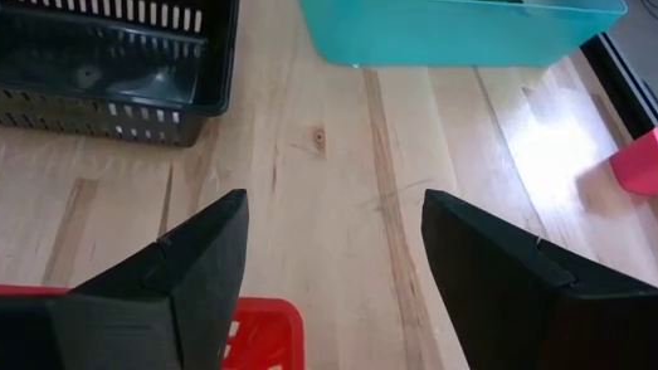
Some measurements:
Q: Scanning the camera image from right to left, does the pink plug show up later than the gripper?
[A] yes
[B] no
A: B
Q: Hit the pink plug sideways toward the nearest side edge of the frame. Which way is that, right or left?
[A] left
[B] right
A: B
